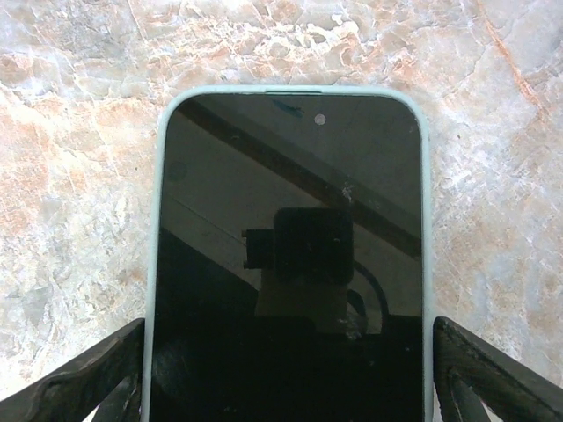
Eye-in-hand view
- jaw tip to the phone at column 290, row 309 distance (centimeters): 1
